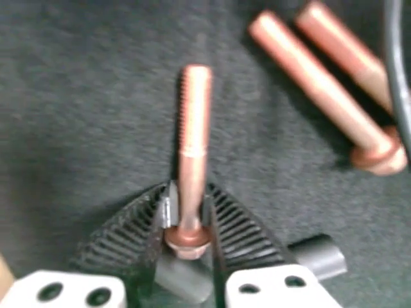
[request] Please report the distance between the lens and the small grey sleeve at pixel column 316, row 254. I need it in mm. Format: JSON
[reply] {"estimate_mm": 140}
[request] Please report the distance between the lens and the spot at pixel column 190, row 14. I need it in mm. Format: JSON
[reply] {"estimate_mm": 102}
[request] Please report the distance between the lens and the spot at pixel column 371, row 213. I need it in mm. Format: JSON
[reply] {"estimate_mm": 140}
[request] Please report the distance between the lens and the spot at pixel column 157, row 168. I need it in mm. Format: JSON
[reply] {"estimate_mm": 123}
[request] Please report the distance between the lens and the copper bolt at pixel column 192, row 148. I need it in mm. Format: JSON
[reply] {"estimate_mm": 114}
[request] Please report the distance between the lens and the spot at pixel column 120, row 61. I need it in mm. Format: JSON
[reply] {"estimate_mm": 105}
